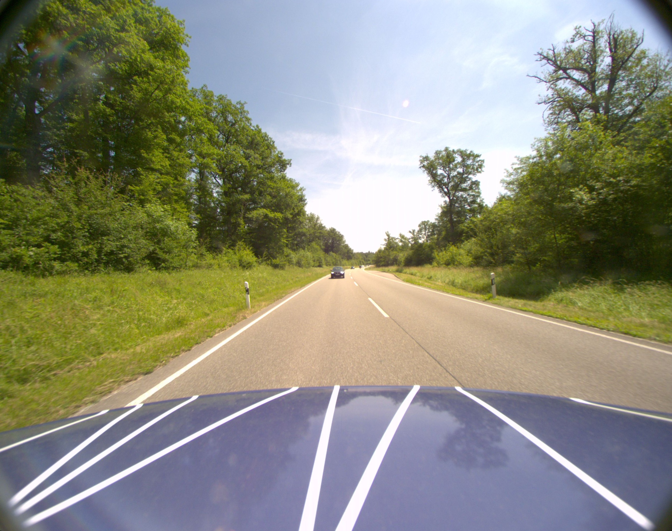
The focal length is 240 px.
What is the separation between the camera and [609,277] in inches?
433

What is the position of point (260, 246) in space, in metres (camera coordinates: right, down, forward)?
(-12.12, -3.47, 37.32)

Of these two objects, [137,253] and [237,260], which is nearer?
[137,253]

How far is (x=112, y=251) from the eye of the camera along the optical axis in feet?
34.2

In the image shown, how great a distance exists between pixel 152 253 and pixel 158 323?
31.9 ft

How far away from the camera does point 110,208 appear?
10424mm

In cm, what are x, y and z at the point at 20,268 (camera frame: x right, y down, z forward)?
(-1049, 2, 781)

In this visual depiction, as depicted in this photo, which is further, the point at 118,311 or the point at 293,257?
the point at 293,257

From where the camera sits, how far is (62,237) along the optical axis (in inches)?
356

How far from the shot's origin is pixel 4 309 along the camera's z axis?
5700 mm

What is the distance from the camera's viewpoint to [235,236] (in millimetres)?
37927

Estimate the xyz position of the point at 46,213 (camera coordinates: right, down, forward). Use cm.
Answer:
(-1077, -203, 876)

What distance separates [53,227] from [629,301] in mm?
19755

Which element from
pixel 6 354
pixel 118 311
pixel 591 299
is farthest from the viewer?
pixel 591 299

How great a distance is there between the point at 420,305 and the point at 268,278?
17.0m

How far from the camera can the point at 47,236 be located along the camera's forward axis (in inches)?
343

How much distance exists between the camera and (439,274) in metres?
24.2

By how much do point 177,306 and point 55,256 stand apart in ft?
15.7

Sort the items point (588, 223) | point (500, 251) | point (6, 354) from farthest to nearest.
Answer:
point (500, 251)
point (588, 223)
point (6, 354)

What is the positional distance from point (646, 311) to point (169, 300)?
1585cm

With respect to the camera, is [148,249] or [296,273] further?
[296,273]

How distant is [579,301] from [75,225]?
1920 cm

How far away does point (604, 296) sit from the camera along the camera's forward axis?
327 inches
